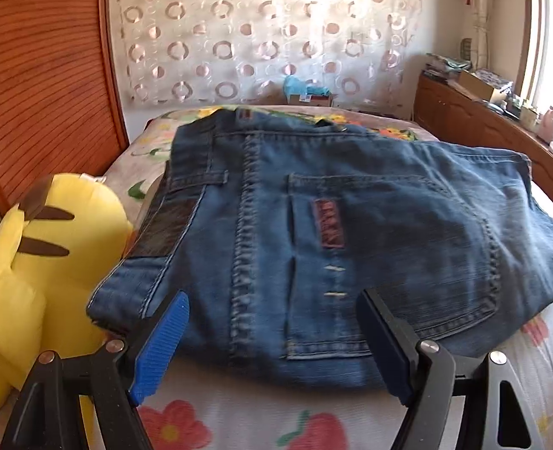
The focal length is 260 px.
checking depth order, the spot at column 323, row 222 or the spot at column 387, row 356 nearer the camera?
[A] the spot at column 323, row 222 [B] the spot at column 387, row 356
[B] the spot at column 387, row 356
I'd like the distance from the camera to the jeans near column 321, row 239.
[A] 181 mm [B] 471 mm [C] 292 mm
[A] 181 mm
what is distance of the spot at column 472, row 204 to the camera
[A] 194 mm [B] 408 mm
[A] 194 mm
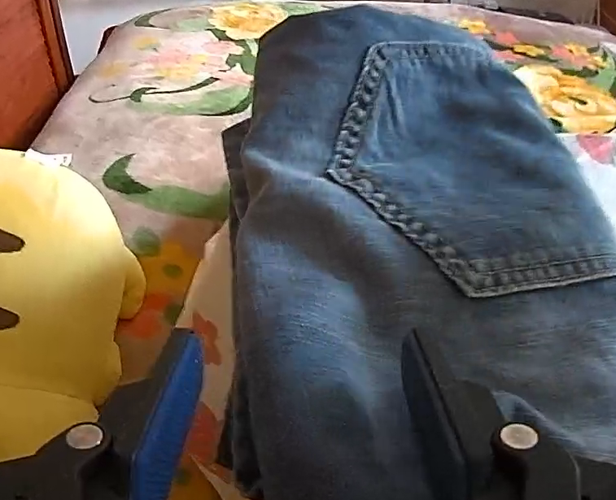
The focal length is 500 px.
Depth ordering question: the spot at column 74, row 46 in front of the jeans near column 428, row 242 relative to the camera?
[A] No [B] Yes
[A] No
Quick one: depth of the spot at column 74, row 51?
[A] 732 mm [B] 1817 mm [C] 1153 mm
[B] 1817 mm
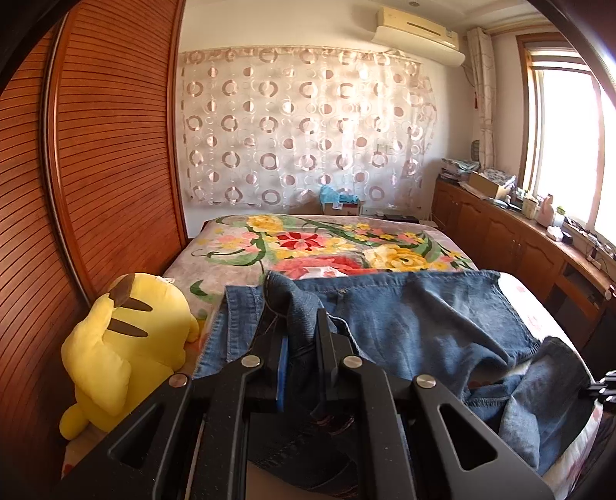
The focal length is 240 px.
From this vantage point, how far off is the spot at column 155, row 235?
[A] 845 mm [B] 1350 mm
[A] 845 mm
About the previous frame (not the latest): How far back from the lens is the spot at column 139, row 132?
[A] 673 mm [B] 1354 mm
[A] 673 mm
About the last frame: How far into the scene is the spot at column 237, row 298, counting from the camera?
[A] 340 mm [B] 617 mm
[A] 340 mm
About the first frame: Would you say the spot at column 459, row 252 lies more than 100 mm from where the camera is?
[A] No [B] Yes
[B] Yes
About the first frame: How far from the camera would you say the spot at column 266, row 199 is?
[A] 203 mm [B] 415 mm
[A] 203 mm
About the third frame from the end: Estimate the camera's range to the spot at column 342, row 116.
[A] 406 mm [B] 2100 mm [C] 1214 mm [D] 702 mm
[C] 1214 mm
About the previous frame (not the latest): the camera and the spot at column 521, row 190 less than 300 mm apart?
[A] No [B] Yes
[B] Yes
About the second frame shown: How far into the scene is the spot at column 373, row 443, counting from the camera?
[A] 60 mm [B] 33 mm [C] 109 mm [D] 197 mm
[C] 109 mm
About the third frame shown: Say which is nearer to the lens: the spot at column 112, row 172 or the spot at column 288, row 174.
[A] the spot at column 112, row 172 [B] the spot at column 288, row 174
[A] the spot at column 112, row 172
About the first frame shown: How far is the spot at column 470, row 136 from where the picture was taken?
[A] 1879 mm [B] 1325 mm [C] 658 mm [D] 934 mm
[B] 1325 mm
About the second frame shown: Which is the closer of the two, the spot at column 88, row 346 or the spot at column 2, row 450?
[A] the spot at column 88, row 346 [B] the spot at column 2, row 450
[B] the spot at column 2, row 450
